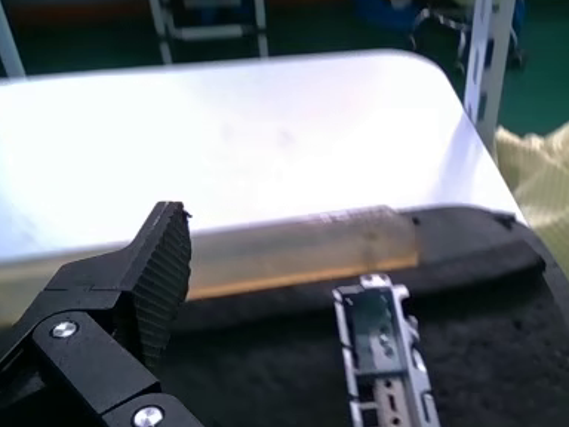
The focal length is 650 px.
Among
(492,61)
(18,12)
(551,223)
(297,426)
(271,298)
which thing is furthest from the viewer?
(18,12)

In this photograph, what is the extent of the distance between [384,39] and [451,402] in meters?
2.109

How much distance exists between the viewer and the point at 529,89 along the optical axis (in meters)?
1.953

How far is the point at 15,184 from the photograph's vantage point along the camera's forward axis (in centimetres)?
44.0

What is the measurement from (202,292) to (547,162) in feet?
0.934

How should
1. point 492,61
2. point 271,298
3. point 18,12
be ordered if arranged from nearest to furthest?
point 271,298
point 492,61
point 18,12

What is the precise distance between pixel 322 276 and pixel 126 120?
0.747 feet

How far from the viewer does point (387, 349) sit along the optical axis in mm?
301

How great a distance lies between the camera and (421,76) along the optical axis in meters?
0.534

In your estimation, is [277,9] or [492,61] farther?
[277,9]

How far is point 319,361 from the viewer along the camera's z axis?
307mm

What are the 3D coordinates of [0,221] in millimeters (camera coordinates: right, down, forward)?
(-170, 4, 413)

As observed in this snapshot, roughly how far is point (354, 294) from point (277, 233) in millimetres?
70

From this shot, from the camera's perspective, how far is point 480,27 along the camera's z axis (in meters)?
0.456

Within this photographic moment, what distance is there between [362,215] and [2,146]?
26.6cm

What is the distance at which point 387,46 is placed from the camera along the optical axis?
220.5cm

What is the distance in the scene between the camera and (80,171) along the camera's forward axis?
449mm

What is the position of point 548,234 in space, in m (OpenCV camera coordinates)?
(0.175, 0.014, 0.412)

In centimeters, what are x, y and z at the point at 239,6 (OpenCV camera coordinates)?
(-14.8, -70.4, 220.0)

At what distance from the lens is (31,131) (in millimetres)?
487

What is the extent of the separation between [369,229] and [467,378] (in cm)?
10.2

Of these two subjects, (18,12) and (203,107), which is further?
(18,12)
